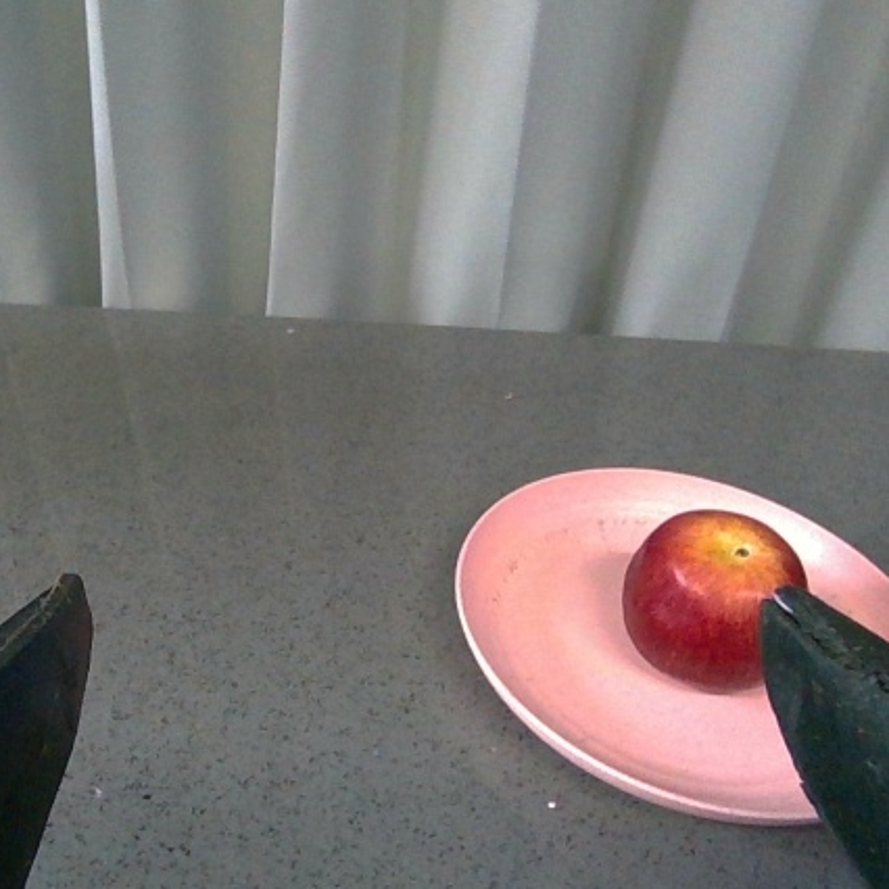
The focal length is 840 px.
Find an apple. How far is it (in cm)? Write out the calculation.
Position in the image: (702, 574)
Edge pixels: (670, 673), (746, 517)
Span in pixels = √((746 - 670)² + (673 - 517)²) = 174 px
Real span ≈ 7.9 cm
Depth = focal length × real span / span in pixels = 840 × 7.9 / 174 = 38.1 cm
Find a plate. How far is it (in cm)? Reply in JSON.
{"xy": [543, 558], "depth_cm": 46.0}
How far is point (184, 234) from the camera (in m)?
0.71
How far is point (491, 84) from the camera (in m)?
0.61
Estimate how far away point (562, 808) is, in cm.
33.6
